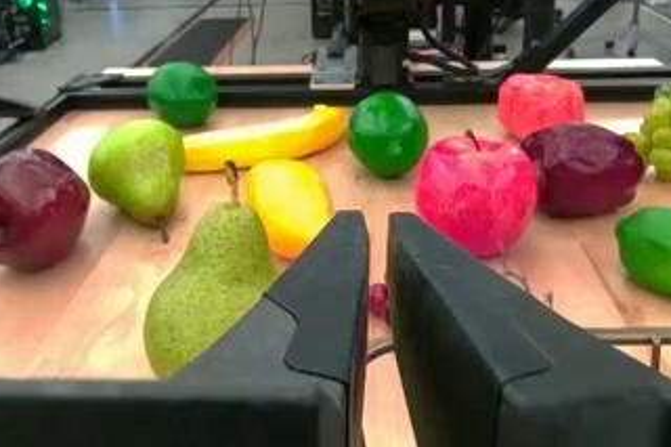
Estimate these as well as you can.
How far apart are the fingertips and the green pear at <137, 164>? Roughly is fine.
0.41 meters.
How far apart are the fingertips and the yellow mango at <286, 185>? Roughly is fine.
0.34 meters.
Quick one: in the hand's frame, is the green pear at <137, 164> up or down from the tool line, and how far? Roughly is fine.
Down 0.14 meters.
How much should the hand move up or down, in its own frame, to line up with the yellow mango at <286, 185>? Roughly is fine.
Down 0.13 meters.
